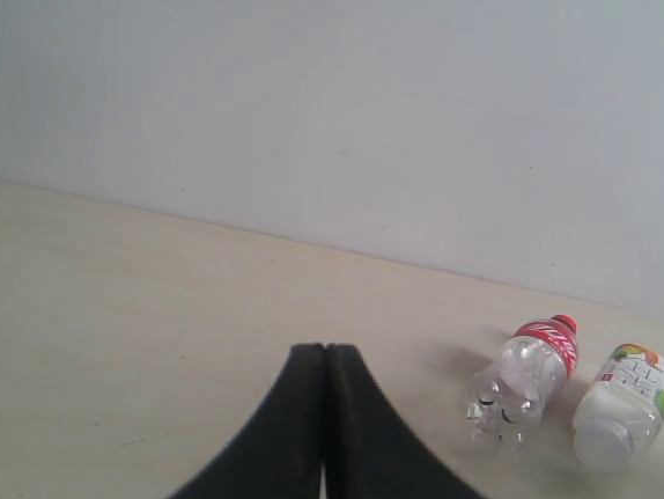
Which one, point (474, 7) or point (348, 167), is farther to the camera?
point (348, 167)

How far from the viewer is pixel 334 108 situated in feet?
2.111

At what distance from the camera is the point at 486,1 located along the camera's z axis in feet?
1.975

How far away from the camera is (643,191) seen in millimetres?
731

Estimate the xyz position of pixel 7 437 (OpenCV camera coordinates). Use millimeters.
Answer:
(-198, 114, 351)

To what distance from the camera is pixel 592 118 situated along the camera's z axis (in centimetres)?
67.7

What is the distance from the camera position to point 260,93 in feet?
2.060

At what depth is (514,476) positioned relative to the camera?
44.6cm

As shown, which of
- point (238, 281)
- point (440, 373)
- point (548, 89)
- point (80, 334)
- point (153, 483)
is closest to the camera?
point (153, 483)

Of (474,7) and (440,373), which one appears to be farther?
(474,7)

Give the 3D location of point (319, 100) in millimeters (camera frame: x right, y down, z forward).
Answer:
(-14, -168, 637)

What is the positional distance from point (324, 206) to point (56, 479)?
1.440 feet

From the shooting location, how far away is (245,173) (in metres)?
0.672

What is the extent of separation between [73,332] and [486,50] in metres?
0.501

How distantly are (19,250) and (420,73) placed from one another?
0.449m

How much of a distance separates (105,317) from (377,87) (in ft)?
1.226

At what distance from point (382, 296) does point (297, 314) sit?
0.405 feet

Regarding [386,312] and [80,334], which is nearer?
[80,334]

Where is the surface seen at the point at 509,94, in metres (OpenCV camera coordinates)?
(0.203, -0.178, 0.653)

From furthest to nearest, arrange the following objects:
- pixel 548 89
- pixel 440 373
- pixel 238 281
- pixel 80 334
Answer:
pixel 548 89
pixel 238 281
pixel 440 373
pixel 80 334

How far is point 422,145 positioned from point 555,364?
11.51 inches

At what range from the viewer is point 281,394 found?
0.306 ft

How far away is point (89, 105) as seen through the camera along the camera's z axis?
619 mm
